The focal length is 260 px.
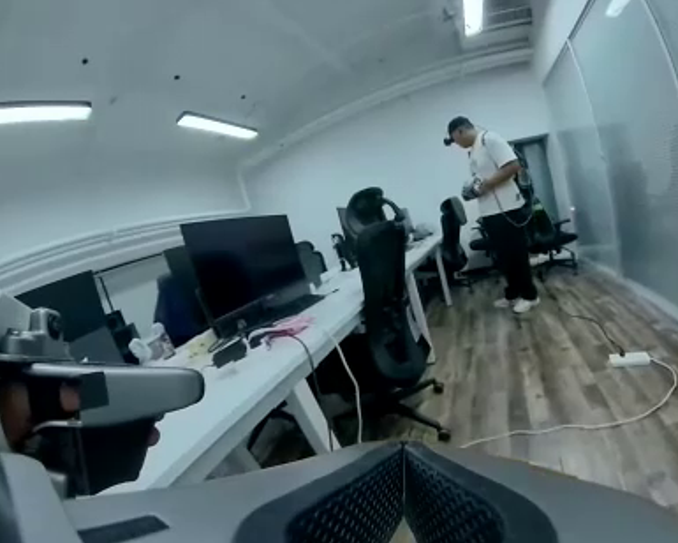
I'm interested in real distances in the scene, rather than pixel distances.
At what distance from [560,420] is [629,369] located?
21.38 inches

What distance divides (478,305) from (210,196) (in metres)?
4.076

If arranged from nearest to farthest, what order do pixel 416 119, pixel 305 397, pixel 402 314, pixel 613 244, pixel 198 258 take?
pixel 305 397 → pixel 198 258 → pixel 402 314 → pixel 613 244 → pixel 416 119

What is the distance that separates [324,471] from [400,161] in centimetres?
391.9

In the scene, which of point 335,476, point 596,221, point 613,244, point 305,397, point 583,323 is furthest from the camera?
point 596,221

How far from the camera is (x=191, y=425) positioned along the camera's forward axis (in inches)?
17.83

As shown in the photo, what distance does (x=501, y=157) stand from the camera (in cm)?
174.2

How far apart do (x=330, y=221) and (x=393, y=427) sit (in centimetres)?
333.3

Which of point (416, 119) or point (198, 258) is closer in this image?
point (198, 258)

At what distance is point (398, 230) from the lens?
1.072 metres

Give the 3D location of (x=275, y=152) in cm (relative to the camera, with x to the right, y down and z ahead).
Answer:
(-107.2, -192.3, 435.7)

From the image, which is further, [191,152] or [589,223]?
[191,152]

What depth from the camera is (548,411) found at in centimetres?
85.8

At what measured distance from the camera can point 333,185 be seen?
4.029 metres

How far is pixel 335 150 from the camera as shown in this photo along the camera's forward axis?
3937 mm

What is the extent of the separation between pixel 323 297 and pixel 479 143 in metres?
1.773

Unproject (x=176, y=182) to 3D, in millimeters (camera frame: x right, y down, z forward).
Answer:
(-2313, -1270, 3674)

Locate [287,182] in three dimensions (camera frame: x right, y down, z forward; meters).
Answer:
(-0.838, -1.416, 4.352)

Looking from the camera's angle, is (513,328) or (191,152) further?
(191,152)

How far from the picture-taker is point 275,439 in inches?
59.92

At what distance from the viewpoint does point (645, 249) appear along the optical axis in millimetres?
1175

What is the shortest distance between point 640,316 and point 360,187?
3.606 metres

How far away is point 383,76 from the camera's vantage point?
3.360 meters
